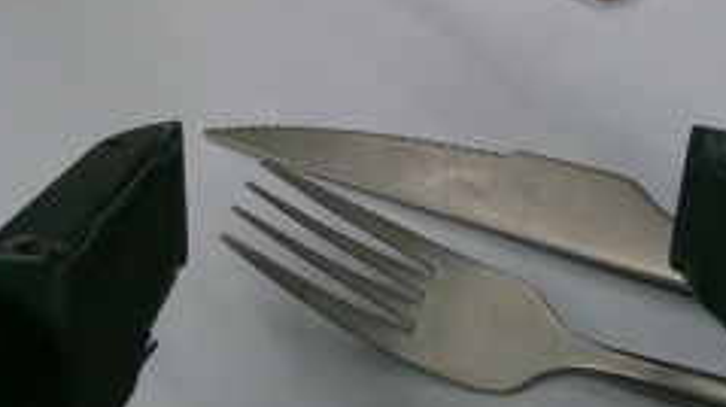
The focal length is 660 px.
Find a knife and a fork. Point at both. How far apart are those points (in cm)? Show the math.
Knife: pixel (566, 208), depth ≈ 13.4 cm
Fork: pixel (475, 329), depth ≈ 12.2 cm
Difference in the image plane ≈ 2.9 cm
Depth difference = 13.4 - 12.2 = 1.2 cm
Straight-line distance = √(difference in the image plane² + depth difference²) = √(2.9² + 1.2²) = 3.1 cm
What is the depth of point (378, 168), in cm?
14.5
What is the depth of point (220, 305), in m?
0.132
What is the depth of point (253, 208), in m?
0.144
